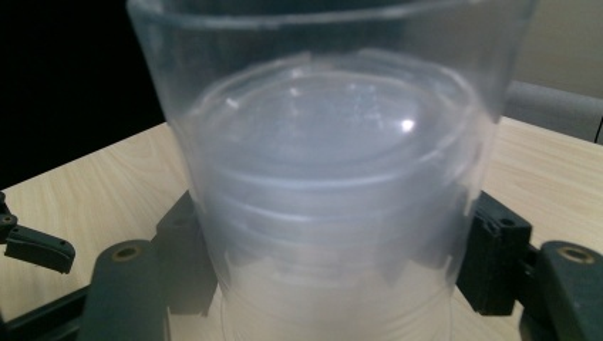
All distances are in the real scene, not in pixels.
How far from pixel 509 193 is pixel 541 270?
0.26 m

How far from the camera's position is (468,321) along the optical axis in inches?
7.68

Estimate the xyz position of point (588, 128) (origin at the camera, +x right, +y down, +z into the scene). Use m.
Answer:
(1.208, -0.175, 1.292)

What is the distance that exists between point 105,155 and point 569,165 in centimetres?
52.5

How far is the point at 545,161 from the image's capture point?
30.8 centimetres

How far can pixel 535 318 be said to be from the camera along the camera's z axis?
0.06 m

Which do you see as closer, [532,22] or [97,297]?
[97,297]

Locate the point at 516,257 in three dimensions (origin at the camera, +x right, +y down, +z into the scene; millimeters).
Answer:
(50, 20, 71)

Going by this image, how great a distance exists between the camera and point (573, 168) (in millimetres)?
295

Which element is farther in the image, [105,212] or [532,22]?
[532,22]

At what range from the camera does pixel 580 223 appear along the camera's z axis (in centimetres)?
24.5

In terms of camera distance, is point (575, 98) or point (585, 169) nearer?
point (585, 169)

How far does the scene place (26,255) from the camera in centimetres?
20.1

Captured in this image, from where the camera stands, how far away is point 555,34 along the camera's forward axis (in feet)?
3.98

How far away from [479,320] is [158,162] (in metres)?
0.35

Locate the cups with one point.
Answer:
(334, 185)

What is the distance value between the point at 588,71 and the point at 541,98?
0.23 meters

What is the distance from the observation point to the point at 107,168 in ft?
1.23
